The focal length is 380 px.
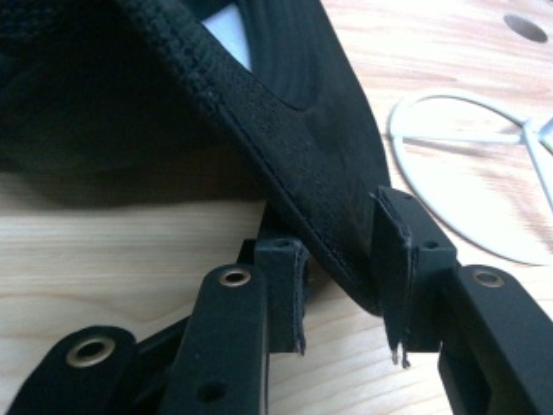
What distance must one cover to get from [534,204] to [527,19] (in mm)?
288

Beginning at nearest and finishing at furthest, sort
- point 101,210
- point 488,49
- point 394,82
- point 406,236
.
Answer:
point 406,236 → point 101,210 → point 394,82 → point 488,49

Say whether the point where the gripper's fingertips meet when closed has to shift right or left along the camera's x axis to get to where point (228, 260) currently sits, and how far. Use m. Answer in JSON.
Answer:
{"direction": "left", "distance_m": 0.037}

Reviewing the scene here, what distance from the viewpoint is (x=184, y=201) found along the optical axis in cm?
16.6

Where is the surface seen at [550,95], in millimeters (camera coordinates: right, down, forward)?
(229, -93, 295)

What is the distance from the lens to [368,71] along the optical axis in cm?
25.7

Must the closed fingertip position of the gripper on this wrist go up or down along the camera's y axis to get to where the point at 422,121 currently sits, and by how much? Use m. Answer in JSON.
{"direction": "up", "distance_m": 0.063}

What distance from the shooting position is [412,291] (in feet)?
0.253

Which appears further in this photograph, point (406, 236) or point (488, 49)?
point (488, 49)

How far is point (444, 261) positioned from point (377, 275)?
2.6 centimetres

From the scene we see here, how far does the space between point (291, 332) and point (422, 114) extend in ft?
0.668

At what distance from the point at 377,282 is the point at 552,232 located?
168 mm

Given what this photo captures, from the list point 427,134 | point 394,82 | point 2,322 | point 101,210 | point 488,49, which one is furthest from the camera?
point 488,49

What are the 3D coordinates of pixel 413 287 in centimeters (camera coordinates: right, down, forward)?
(2.9, 1.7, 7.7)

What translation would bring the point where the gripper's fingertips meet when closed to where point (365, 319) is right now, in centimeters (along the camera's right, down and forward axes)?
(1.8, 3.8, 3.9)

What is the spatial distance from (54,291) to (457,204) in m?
0.190

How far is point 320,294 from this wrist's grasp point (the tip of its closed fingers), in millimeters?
50

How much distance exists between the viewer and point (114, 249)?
0.148 meters

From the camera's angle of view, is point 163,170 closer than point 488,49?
Yes

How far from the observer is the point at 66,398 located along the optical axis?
5.1cm

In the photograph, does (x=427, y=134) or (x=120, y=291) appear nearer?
(x=120, y=291)

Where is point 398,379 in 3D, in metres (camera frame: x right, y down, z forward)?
(0.047, 0.066, 0.140)

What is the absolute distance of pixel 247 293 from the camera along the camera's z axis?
0.068 m

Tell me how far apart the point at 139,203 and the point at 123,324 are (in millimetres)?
51

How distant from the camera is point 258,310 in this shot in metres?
0.064

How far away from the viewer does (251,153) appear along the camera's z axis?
70 millimetres

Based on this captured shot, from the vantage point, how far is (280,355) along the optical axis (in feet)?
0.450
